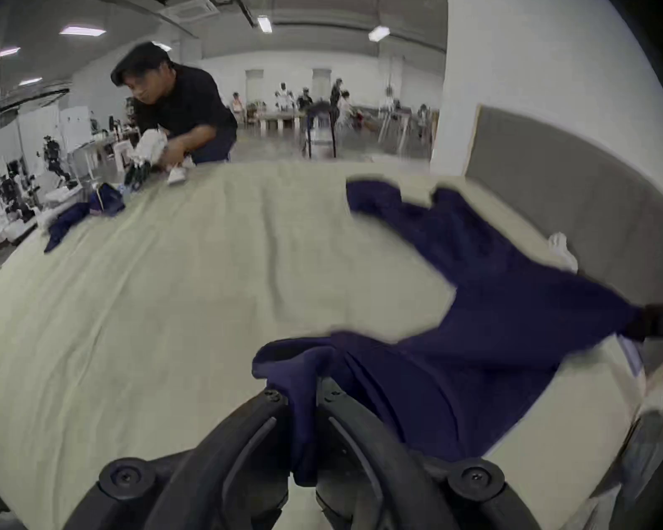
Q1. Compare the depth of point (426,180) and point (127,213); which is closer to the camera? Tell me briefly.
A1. Of point (426,180) and point (127,213), nearest the camera position is point (127,213).

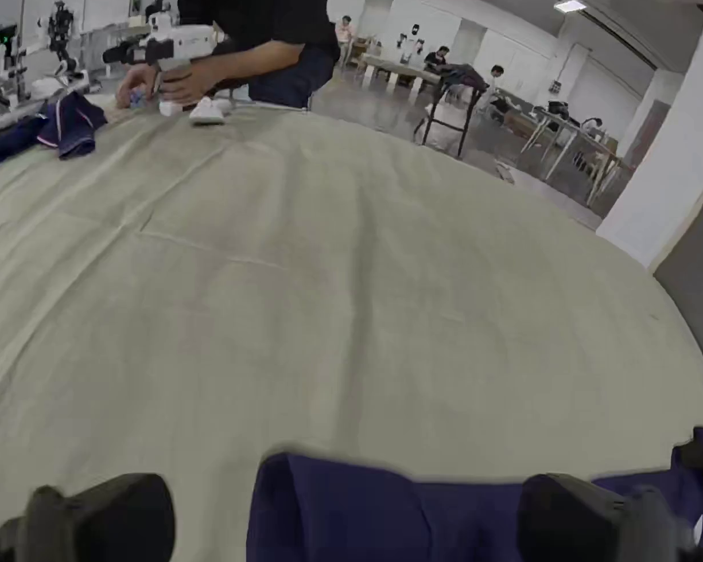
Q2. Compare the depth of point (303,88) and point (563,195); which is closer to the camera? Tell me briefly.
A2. Of point (303,88) and point (563,195), nearest the camera position is point (303,88).

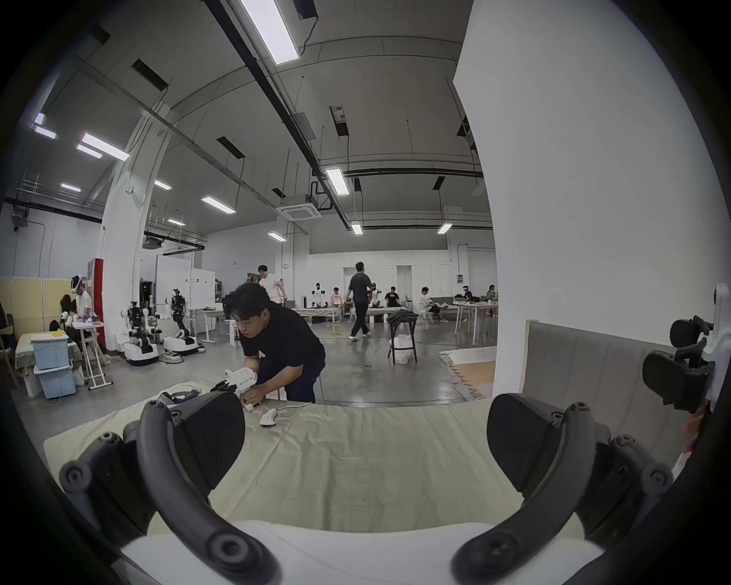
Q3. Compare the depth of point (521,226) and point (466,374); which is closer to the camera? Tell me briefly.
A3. Of point (521,226) and point (466,374), nearest the camera position is point (521,226).

